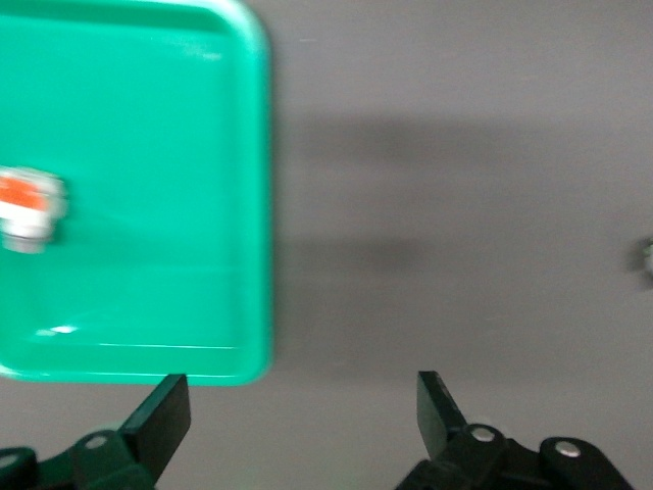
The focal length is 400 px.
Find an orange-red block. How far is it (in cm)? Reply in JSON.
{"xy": [26, 209], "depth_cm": 29.9}
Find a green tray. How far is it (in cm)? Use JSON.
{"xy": [153, 121], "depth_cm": 30.1}
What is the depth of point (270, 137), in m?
0.310
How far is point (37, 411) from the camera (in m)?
0.435
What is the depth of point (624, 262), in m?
0.370
